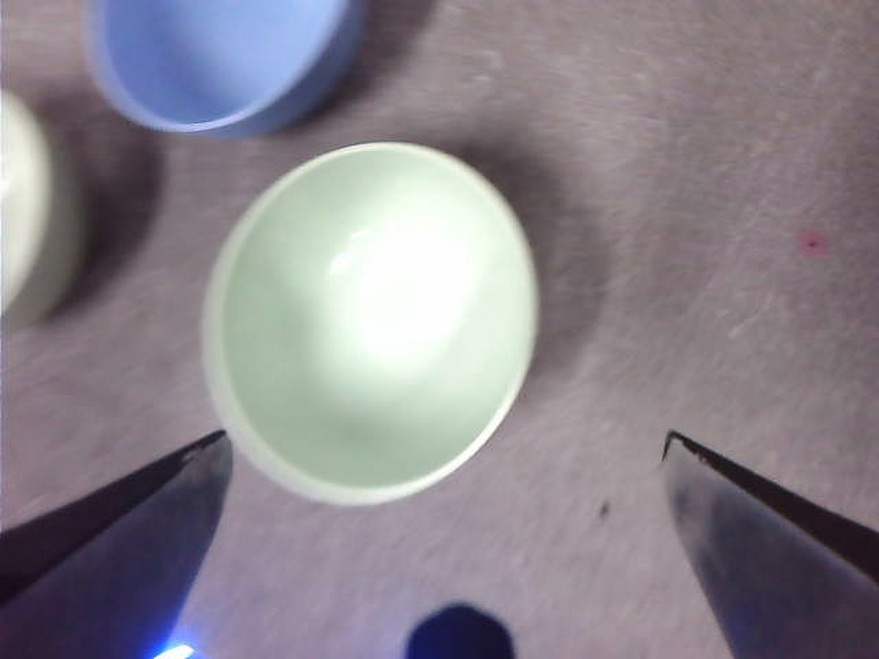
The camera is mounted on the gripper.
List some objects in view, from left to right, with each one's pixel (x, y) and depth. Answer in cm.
light green bowl: [43, 225]; 29.8 cm
blue bowl: [227, 67]; 32.7 cm
light green bowl: [371, 317]; 29.1 cm

